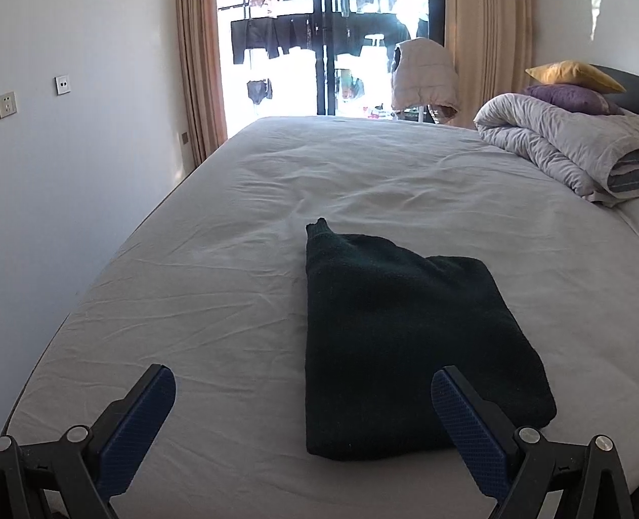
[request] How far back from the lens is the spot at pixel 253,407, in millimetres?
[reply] That's 263 millimetres.
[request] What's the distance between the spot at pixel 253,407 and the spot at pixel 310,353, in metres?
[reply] It comes to 0.082 metres.
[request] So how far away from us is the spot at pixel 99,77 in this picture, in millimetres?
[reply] I'd estimate 1024 millimetres.
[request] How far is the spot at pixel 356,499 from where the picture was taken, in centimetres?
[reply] Close to 19.8 centimetres.
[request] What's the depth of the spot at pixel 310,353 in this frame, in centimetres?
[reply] Roughly 31.0 centimetres from the viewpoint.
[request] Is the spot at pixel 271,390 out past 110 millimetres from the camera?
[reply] yes
